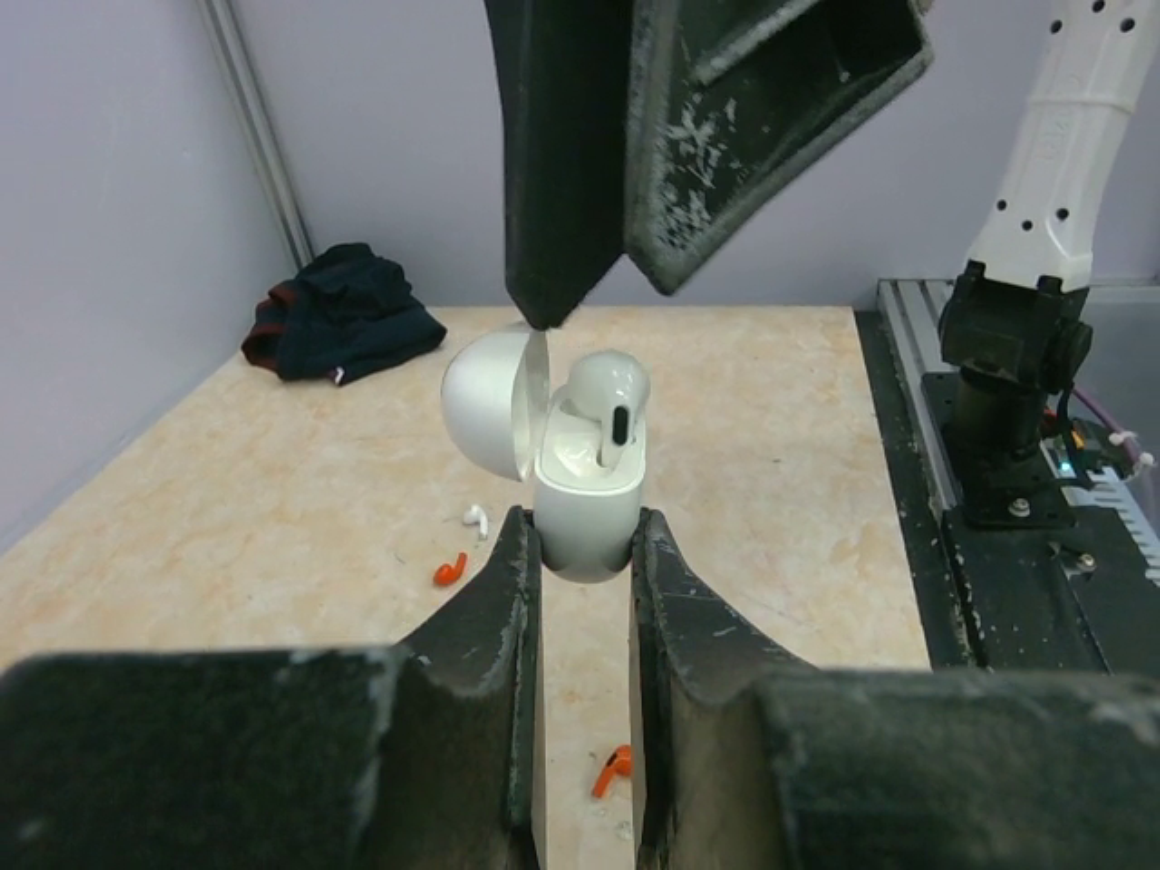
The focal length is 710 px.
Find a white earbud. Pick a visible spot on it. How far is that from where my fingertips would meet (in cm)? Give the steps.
Where the fingertips would meet: pixel (593, 527), depth: about 14.9 cm
White earbud: pixel (609, 388), depth: about 13.0 cm
Forward = object depth - fingertip depth = 13.0 - 14.9 = -1.9 cm
Right of the fingertips: about 0.3 cm
Down from the fingertips: about -2.8 cm
Distance = sqrt(forward^2 + right^2 + down^2) = sqrt((-1.9)^2 + 0.3^2 + (-2.8)^2) = 3.4 cm
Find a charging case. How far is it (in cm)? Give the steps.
Position in the image: (504, 417)
Edges: (481, 337), (631, 540)
Size in the image = sqrt((631 - 481)^2 + (540 - 337)^2) = 252 px
True size: about 4.6 cm
Distance from the camera = focal length * true size / size in the image = 710 * 4.6 / 252 = 13.0 cm
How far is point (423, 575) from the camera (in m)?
0.51
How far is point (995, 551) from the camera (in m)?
0.47
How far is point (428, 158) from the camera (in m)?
0.83
